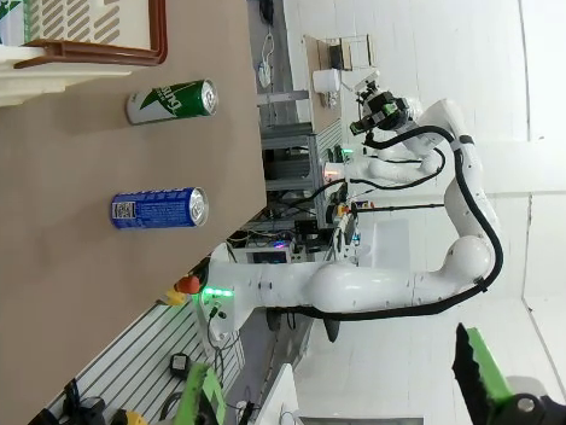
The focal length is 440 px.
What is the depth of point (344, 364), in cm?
421.1
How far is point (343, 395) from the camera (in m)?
3.736
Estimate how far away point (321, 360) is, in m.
4.347
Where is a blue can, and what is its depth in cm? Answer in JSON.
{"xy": [158, 208], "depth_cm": 54.9}
